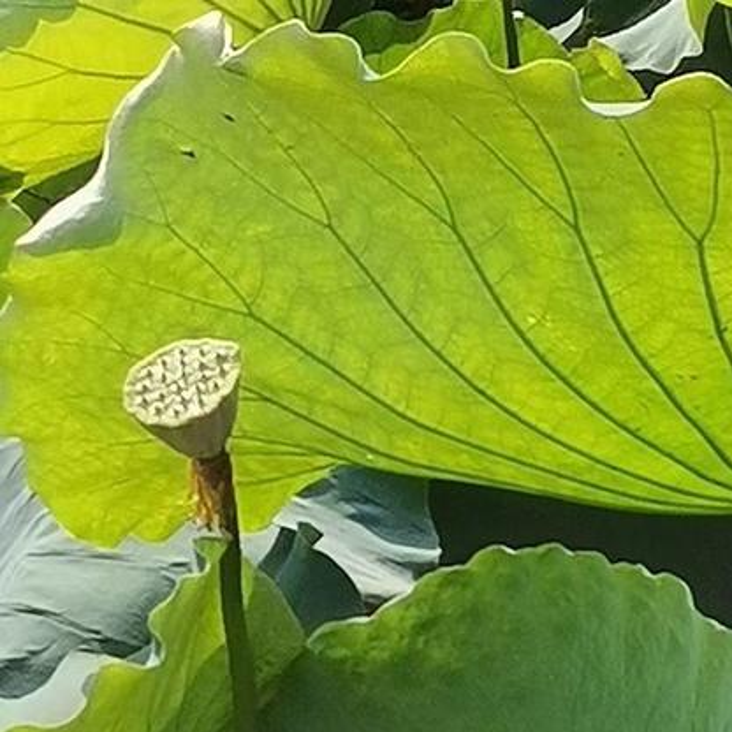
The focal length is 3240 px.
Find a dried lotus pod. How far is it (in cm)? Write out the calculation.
Position in the image: (187, 396)
Opposite edges: (178, 453), (197, 338)
Size in the image = √((197 - 178)² + (453 - 338)²) = 117 px
Physical size ≈ 6.2 cm
Depth = focal length · physical size / size in the image = 3240 · 6.2 / 117 = 171.7 cm
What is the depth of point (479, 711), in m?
1.911
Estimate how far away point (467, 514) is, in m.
2.222
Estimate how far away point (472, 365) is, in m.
1.928
